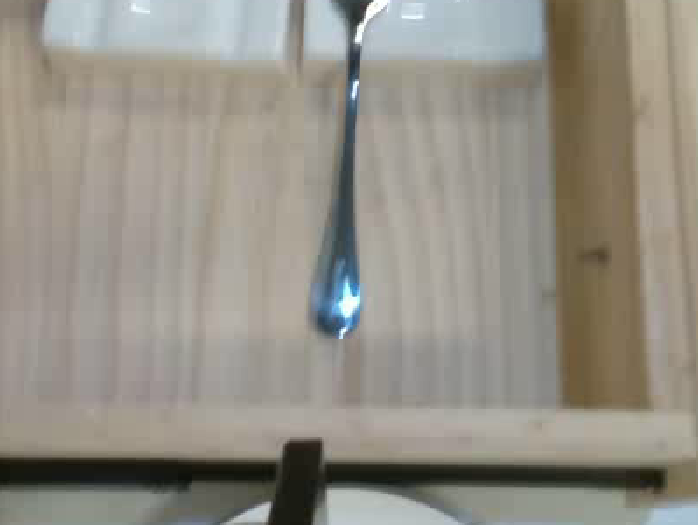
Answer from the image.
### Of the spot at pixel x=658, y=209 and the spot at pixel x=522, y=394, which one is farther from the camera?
the spot at pixel x=522, y=394

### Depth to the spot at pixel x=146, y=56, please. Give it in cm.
47.6cm

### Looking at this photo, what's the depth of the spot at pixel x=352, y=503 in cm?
41.2cm

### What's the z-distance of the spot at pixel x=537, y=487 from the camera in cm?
43.2cm

